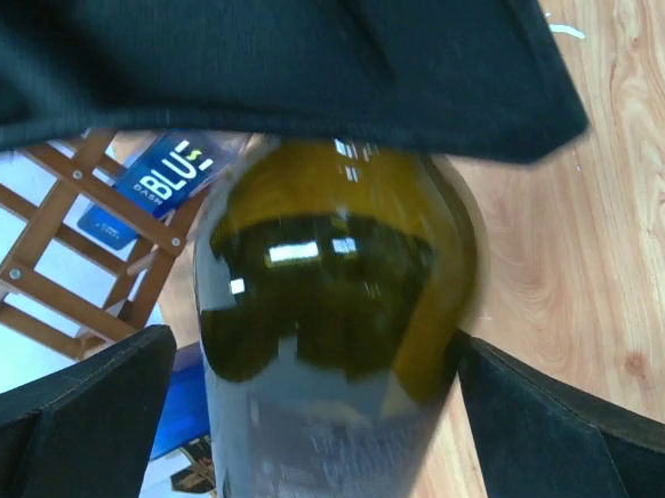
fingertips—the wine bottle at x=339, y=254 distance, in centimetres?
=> 5.3cm
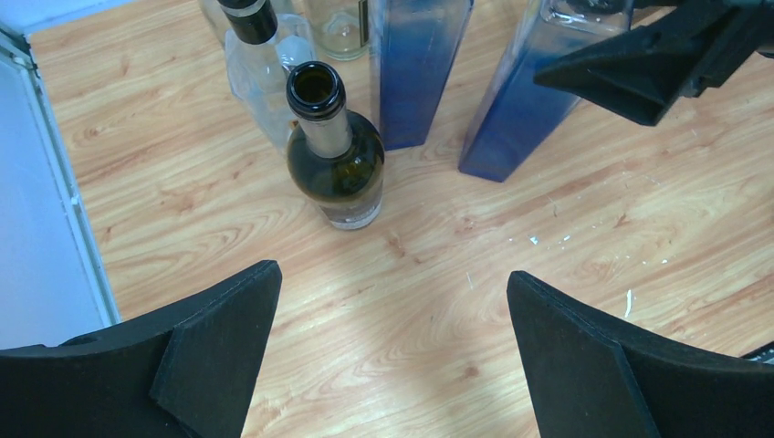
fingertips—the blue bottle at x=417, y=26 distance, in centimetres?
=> 18.0cm
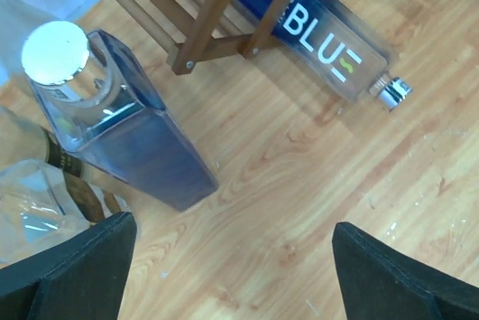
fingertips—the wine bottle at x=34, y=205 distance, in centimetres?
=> 19.7cm
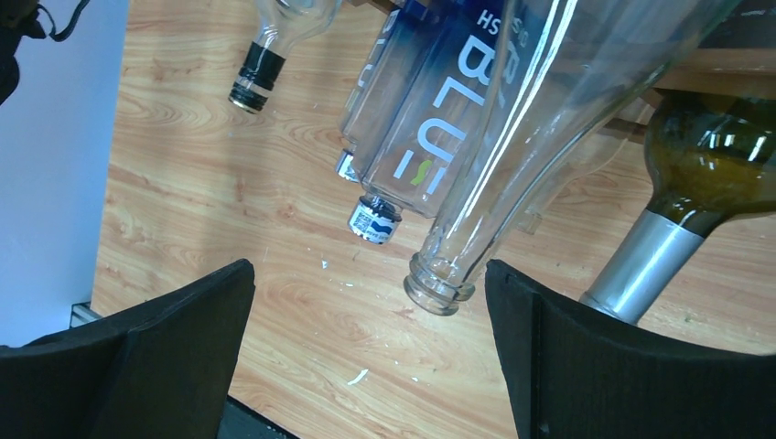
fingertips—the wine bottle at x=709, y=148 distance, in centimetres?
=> 16.1cm
